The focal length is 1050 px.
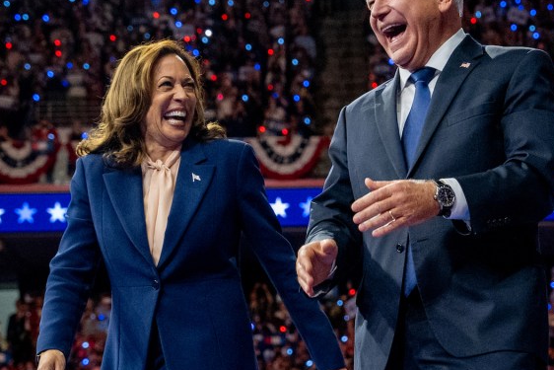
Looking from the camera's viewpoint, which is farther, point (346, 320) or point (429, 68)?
point (346, 320)

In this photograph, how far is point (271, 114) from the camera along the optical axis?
46.4 feet

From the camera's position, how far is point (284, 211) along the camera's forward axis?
13369 millimetres

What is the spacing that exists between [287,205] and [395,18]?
35.8 ft

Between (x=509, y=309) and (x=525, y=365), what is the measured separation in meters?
0.12

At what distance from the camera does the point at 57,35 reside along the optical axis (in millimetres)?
15507

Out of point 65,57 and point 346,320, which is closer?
point 346,320

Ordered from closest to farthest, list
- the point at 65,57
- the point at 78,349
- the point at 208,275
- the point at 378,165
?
the point at 378,165 → the point at 208,275 → the point at 78,349 → the point at 65,57

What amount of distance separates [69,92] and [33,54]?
90 cm

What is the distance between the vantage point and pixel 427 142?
239cm

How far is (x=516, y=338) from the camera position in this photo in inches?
87.6

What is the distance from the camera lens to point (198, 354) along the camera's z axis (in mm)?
2876

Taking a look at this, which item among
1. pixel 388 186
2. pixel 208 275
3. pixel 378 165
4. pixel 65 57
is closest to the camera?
pixel 388 186

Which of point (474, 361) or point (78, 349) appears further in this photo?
point (78, 349)

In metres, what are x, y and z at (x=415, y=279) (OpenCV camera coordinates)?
(0.31, 0.21, 2.36)

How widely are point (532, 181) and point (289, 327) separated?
33.8 feet

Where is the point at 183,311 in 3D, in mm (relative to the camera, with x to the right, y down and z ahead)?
(-258, 349, 2899)

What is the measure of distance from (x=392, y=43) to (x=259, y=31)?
1336 centimetres

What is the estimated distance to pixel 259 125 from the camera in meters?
14.1

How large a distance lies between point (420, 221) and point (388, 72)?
12.6m

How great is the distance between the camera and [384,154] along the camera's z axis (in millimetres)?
2486

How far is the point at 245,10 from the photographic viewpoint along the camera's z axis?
16.3 metres

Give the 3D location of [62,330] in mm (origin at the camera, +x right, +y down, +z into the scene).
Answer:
(-606, 410, 2962)
